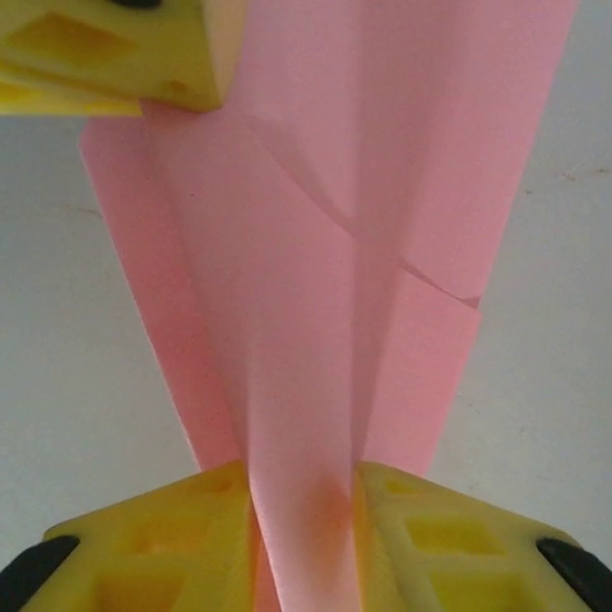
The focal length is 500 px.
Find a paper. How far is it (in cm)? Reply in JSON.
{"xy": [306, 230], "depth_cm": 10.9}
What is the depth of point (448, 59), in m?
0.12
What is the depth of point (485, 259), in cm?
12.1
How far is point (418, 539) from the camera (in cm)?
7.1
